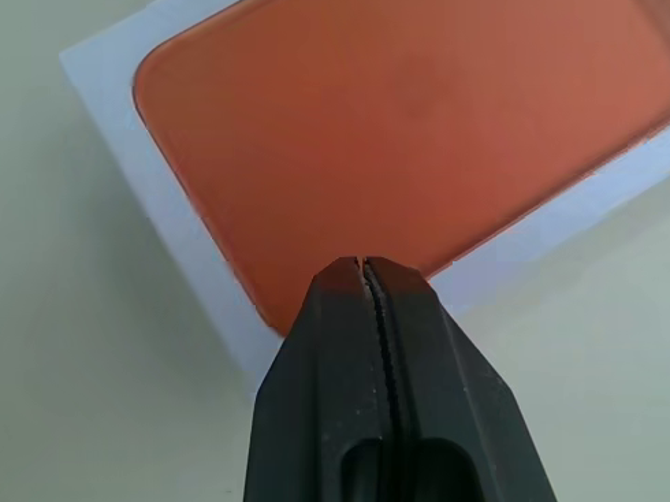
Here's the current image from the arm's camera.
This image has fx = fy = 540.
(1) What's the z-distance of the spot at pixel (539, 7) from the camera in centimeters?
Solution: 11.6
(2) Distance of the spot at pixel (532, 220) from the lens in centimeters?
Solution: 11.1
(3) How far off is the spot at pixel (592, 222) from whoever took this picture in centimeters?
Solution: 11.6
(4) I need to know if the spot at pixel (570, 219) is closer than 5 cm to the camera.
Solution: No
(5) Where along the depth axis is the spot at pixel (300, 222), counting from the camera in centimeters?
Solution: 10.6
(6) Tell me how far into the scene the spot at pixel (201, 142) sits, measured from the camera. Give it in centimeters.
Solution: 10.5
